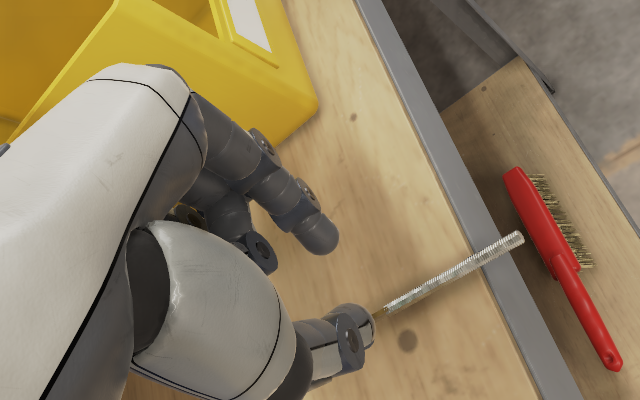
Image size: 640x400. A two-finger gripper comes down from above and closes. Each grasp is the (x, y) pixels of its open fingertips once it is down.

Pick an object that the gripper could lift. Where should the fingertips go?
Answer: [[544, 273], [586, 252]]

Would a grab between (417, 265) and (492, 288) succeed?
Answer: No

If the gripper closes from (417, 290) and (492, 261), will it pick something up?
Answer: No

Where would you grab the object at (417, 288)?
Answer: [[424, 231], [471, 334]]

